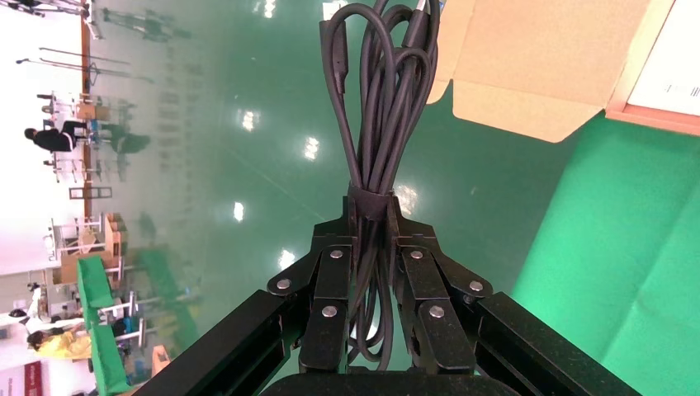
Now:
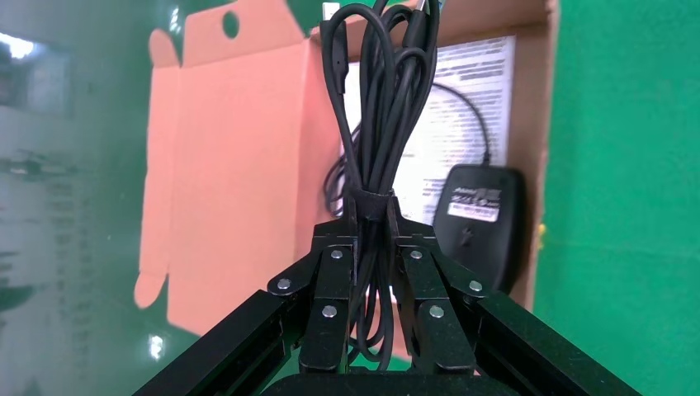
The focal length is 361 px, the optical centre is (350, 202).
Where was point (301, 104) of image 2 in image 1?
out of view
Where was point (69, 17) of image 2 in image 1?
out of view
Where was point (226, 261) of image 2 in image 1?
[526, 72]
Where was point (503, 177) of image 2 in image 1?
out of view
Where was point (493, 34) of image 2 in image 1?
out of view
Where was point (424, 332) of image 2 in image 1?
on the gripper
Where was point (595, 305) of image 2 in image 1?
out of view
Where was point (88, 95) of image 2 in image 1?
out of view
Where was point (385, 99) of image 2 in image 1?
moved
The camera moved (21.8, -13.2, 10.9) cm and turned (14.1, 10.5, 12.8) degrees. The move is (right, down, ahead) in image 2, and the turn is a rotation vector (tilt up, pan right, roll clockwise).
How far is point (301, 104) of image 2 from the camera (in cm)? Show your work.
Same point in image 1: out of view, so can't triangulate
Depth ≈ 30.0 cm
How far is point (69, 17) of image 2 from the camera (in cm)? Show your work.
Same point in image 1: out of view, so can't triangulate
Depth ≈ 58.5 cm
